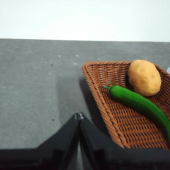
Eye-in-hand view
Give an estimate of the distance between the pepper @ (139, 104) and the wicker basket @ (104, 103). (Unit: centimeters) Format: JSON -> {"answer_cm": 9.4}
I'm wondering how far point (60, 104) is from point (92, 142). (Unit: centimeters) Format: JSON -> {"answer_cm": 26.4}
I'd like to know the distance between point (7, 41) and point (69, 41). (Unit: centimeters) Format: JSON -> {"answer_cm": 26.4}
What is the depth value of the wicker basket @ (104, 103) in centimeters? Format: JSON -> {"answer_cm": 24.9}
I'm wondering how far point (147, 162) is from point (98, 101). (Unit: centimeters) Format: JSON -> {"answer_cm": 20.4}
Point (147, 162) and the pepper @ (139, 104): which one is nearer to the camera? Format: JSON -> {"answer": "point (147, 162)"}
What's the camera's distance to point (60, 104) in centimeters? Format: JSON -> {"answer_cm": 34.1}
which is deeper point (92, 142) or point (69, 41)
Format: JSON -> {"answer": "point (69, 41)"}
